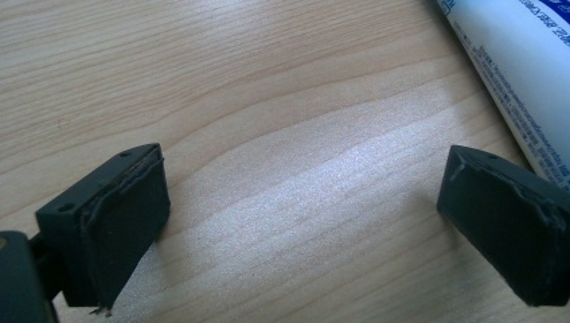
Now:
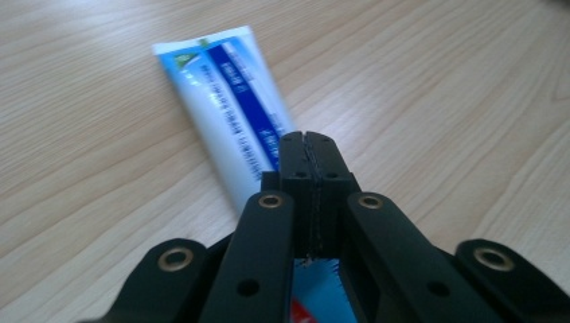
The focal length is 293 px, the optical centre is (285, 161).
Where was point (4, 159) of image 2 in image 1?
[244, 44]
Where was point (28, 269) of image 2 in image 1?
[271, 166]
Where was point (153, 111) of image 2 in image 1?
[403, 28]
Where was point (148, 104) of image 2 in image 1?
[397, 19]
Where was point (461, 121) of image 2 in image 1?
out of view
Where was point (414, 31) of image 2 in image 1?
out of view
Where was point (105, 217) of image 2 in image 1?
[353, 132]
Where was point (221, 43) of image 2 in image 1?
out of view
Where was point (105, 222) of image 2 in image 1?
[353, 138]
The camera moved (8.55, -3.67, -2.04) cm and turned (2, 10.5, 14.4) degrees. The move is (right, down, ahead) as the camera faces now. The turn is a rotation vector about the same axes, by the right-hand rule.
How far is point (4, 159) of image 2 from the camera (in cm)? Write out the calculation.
In image 1: (244, 44)
Lens distortion: small
Without the rotation = (244, 44) rotated by (-2, -10.5, -14.4) degrees = (160, 71)
Shift in x = 160 - 4 = 156 px
Pixels from centre = 160 - 285 = -125 px
Depth = (focal length * move right - pixels from centre * move ahead) / shift = (293 * 8.55 - (-125) * (-2.04)) / 156 = (2505.15 - 255) / 156 = 2250.15 / 156 = 14.4 cm
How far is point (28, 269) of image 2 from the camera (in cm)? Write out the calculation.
In image 1: (271, 166)
Lens distortion: small
Without the rotation = (271, 166) rotated by (-2, -10.5, -14.4) degrees = (220, 187)
Shift in x = 220 - 28 = 192 px
Pixels from centre = 220 - 285 = -65 px
Depth = (focal length * move right - pixels from centre * move ahead) / shift = (293 * 8.55 - (-65) * (-2.04)) / 192 = (2505.15 - 132.6) / 192 = 2372.55 / 192 = 12.4 cm
